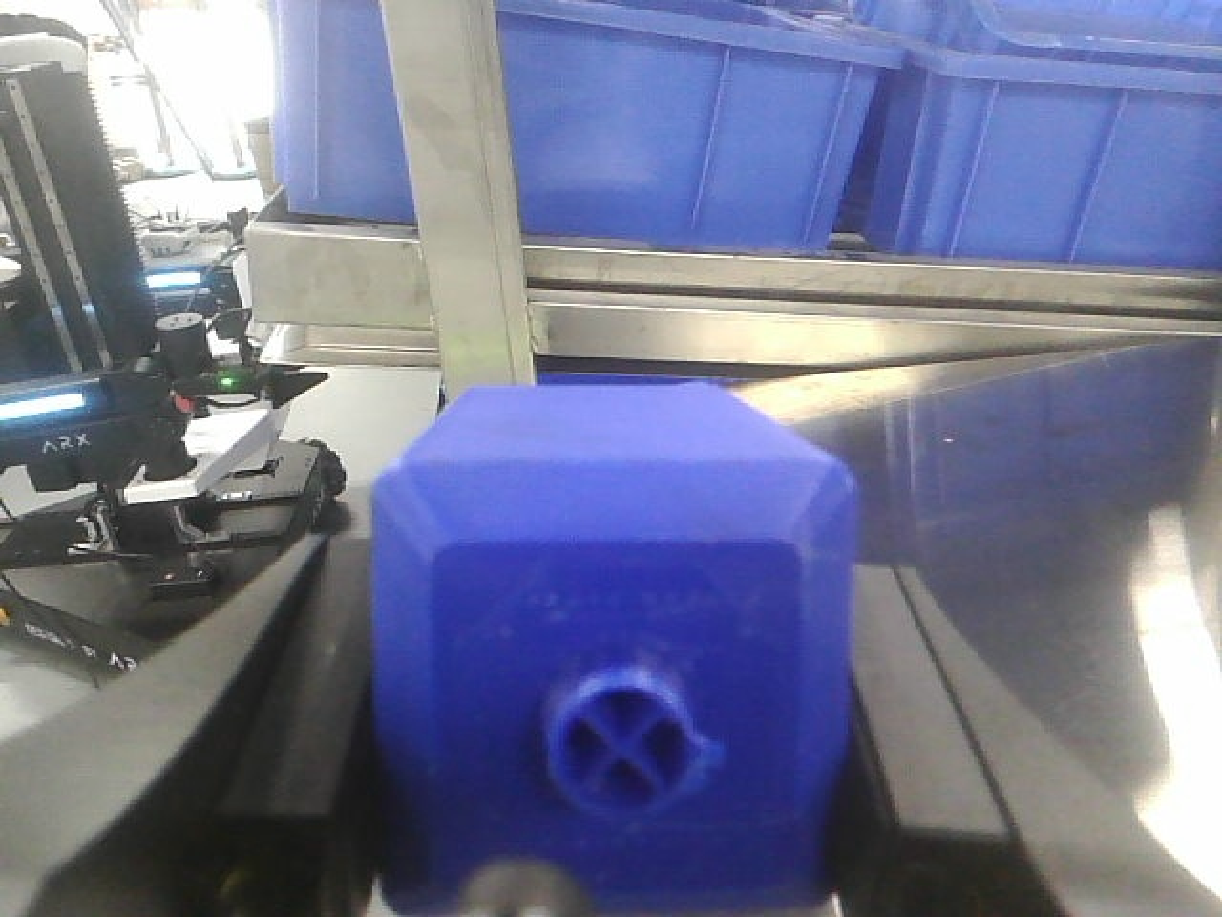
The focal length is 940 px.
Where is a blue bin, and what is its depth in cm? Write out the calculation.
Pixel: (1016, 157)
Endpoints: (1042, 259), (1054, 62)
Span in the image = sqrt((1054 - 1042)^2 + (259 - 62)^2) = 197 px
Actual span: about 14.6 cm
Distance = focal length * actual span / span in the image = 940 * 14.6 / 197 = 69.7 cm
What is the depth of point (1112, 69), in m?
0.67
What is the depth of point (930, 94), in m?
0.69
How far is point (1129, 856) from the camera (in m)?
0.07
